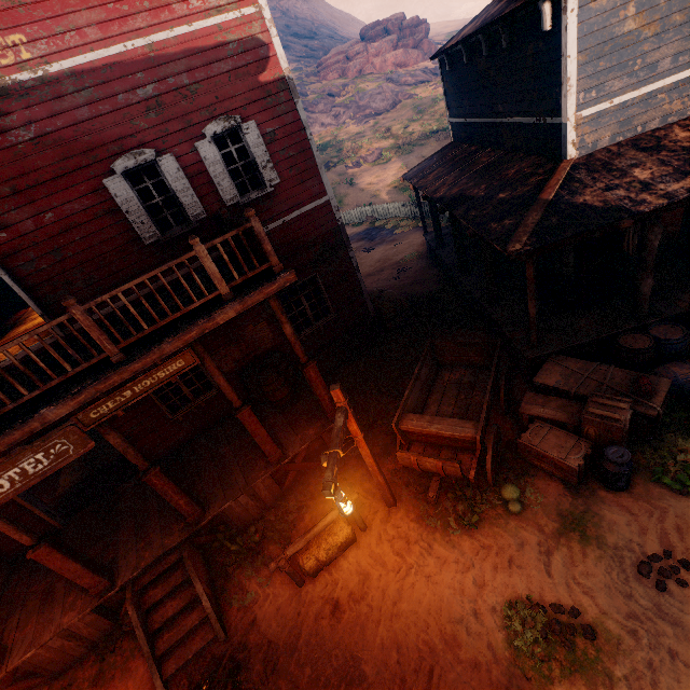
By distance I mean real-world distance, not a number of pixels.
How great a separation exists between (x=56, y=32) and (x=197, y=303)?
5.41m

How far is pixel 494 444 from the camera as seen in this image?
6.57m

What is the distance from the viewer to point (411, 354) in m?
10.9

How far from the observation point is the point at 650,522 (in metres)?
5.46

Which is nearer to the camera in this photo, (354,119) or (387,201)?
(387,201)

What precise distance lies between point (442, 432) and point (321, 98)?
48143mm

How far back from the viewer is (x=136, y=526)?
7758 mm

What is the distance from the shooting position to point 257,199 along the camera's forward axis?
27.9 feet

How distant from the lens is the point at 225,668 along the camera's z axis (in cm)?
586

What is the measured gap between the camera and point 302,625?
5992 millimetres

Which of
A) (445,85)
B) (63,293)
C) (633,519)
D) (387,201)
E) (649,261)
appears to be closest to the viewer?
(633,519)

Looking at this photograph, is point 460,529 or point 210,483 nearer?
point 460,529

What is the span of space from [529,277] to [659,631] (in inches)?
223

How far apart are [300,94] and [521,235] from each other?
49.6 meters

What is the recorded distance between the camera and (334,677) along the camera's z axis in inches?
208

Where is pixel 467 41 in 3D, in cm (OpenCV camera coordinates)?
(354, -878, 998)

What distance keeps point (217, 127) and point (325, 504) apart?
865 centimetres

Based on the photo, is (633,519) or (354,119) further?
(354,119)

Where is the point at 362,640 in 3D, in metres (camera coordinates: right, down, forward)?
(0.29, 4.74, 5.53)

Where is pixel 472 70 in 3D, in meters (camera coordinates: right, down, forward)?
(3.81, -8.18, 10.28)

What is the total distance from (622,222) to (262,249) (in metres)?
6.10

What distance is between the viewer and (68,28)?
19.8 ft

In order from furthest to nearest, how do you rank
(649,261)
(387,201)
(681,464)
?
(387,201)
(649,261)
(681,464)
